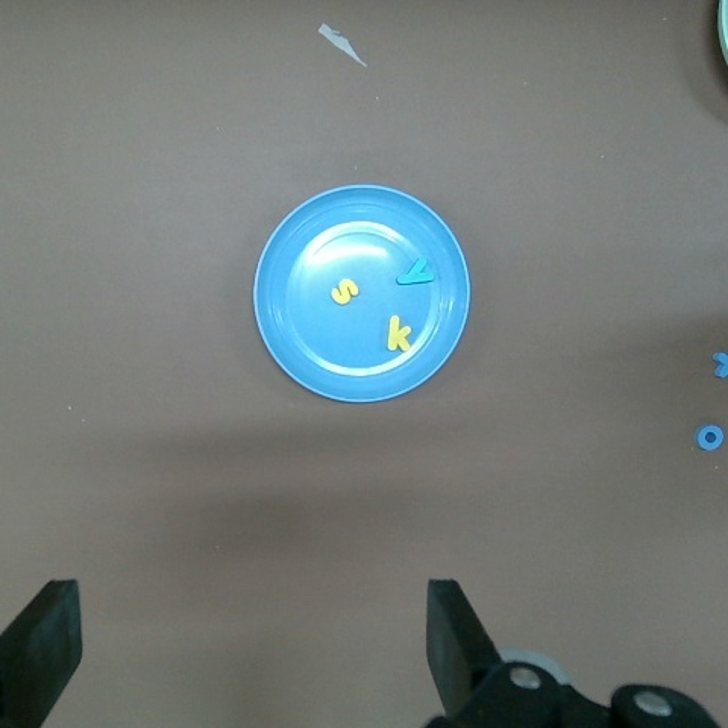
Depth-wise, along the approach, the blue plate at [364, 279] lies in front of the fingers by 0.40 metres.
The off-center distance of the blue plate at [364, 279] from the gripper centerline is 0.08 metres to the right.
